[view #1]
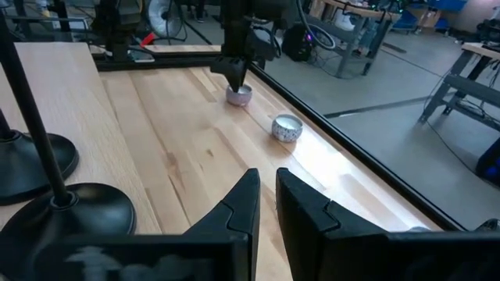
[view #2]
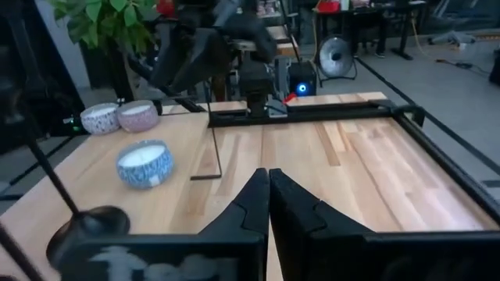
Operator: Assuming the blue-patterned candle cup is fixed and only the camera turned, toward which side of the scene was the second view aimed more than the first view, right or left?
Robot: right
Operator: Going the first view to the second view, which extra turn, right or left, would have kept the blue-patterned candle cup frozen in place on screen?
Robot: left
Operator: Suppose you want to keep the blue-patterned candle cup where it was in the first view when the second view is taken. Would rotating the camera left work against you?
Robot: no
